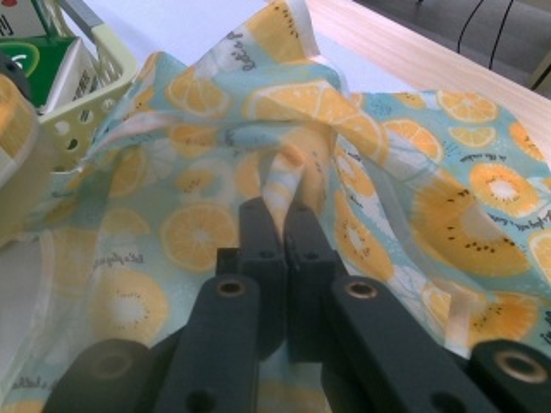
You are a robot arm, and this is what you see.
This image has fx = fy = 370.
Question: Give me the depth of the point at (x=503, y=59).
(A) 289.9 cm (B) 34.1 cm (C) 69.6 cm (D) 142.1 cm
Answer: D

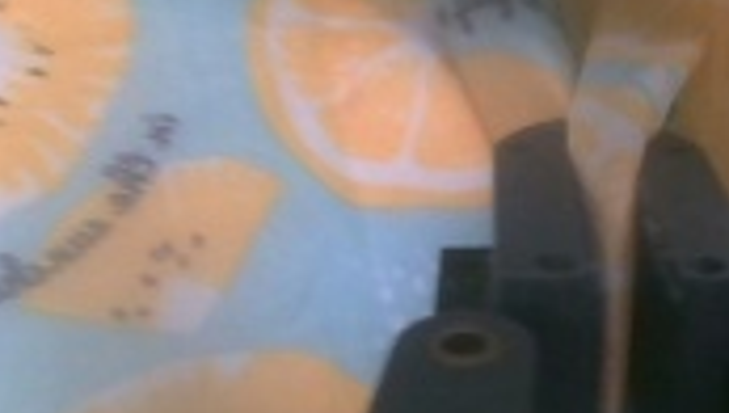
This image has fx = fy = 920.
Question: Give me the depth of the fabric at (x=621, y=94).
(A) 5.1 cm (B) 10.0 cm
Answer: B

